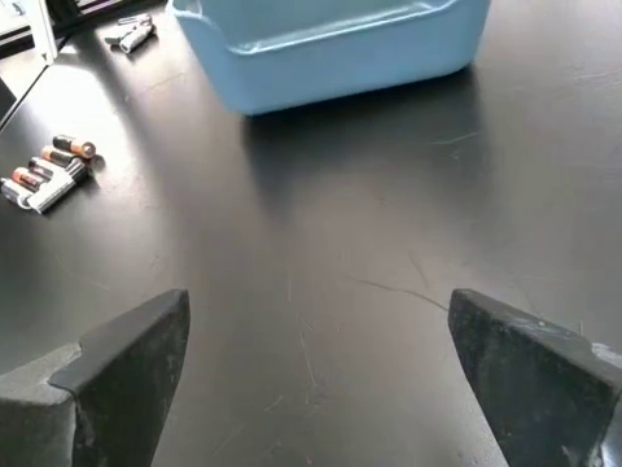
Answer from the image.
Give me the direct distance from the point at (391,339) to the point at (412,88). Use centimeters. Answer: Around 18.8 centimeters.
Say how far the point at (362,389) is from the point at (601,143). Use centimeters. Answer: Just about 17.4 centimeters.
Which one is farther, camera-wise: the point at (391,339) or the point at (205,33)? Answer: the point at (205,33)
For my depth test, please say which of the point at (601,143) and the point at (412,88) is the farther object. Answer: The more distant is the point at (412,88).
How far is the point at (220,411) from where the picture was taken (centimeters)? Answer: It's about 17.4 centimeters away.
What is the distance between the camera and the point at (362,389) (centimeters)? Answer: The point at (362,389) sits about 16.7 centimeters away.
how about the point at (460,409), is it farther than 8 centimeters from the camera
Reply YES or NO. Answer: YES
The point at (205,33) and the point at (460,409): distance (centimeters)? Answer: About 24.3 centimeters.
